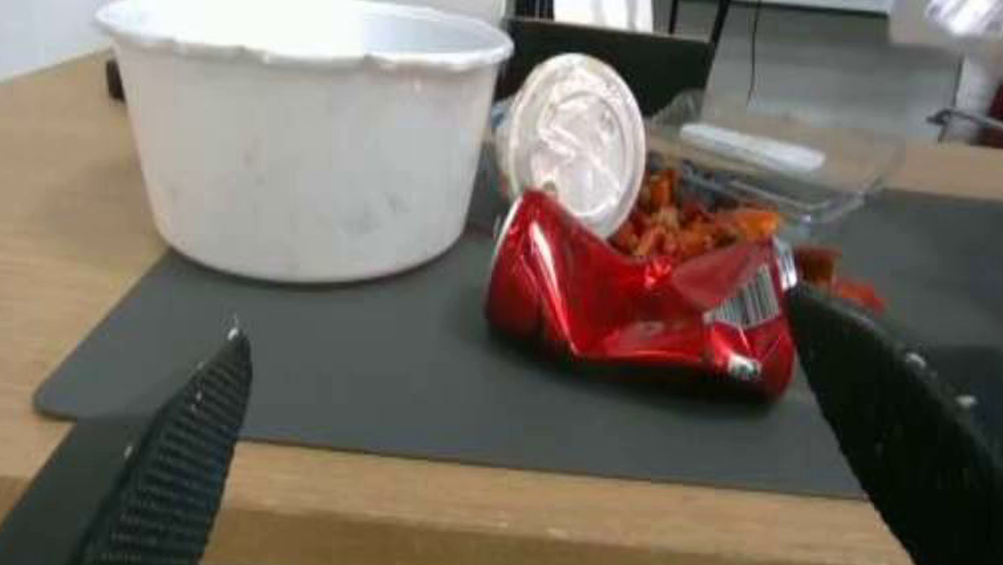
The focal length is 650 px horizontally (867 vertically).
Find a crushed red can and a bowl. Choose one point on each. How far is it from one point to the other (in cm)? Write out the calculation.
Crushed red can: pixel (567, 294), depth ≈ 28.1 cm
Bowl: pixel (307, 128), depth ≈ 29.0 cm
Difference across the image ≈ 12.8 cm
Depth difference = 29.0 − 28.1 = 0.9 cm
Distance = √(difference across the image² + depth difference²) = √(12.8² + 0.9²) = 12.8 cm
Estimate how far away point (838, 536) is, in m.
0.214
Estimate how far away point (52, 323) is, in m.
0.292
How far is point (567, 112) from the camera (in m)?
0.373
